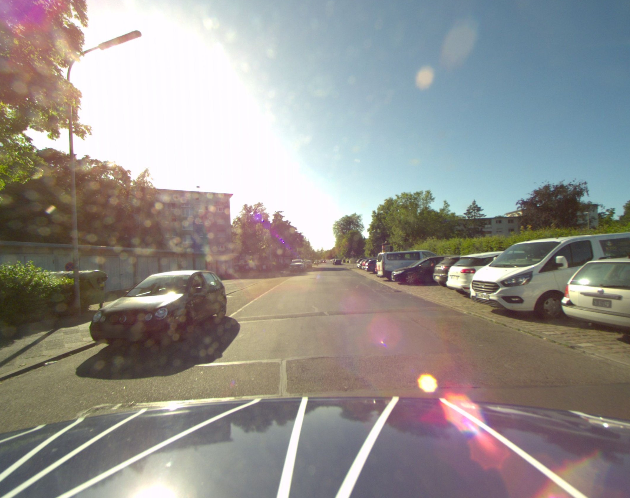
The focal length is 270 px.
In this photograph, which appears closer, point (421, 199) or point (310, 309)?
point (310, 309)

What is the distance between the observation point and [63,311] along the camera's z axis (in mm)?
7910

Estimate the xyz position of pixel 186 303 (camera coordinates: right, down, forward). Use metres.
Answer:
(-2.80, 1.19, 5.68)

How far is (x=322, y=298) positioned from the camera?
11.1 m

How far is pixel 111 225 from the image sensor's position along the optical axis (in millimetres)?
29870

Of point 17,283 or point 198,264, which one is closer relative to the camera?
point 17,283

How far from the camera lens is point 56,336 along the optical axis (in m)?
6.35

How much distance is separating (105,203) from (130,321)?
1258 inches

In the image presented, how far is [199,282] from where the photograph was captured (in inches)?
266

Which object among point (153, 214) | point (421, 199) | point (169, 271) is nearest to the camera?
point (169, 271)

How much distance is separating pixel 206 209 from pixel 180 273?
113 feet

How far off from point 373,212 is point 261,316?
69.7 m

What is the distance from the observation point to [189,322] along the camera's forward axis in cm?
566

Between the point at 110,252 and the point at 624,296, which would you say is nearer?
the point at 624,296

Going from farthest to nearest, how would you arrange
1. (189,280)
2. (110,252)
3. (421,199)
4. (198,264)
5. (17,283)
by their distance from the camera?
(421,199)
(198,264)
(110,252)
(17,283)
(189,280)

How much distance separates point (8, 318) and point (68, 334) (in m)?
1.47

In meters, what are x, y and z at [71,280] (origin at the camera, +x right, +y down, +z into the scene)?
(-7.66, 1.00, 8.09)

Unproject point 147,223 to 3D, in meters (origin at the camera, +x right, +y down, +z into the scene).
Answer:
(-28.99, -4.35, 45.36)

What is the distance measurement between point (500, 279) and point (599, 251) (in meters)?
2.17

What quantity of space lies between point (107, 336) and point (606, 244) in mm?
10959

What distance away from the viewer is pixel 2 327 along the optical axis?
6326mm

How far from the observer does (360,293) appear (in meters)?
12.6

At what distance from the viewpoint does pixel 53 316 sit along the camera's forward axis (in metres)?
7.56
